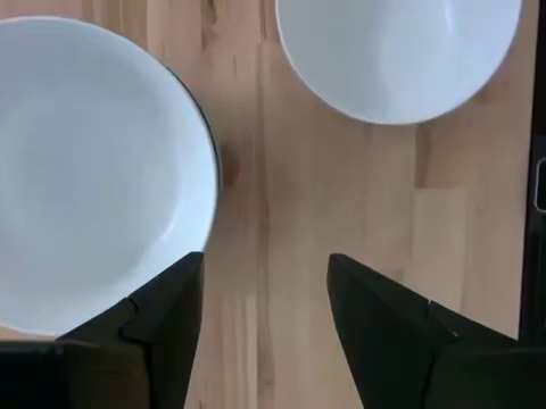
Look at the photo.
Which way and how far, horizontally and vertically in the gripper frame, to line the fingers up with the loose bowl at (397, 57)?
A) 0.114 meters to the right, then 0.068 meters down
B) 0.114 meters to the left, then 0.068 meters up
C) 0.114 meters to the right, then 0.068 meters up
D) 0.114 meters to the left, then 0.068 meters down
C) 0.114 meters to the right, then 0.068 meters up
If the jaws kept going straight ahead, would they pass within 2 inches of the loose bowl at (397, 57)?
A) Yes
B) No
B) No
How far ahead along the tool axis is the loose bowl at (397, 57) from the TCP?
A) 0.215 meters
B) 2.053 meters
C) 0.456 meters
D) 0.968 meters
A) 0.215 meters
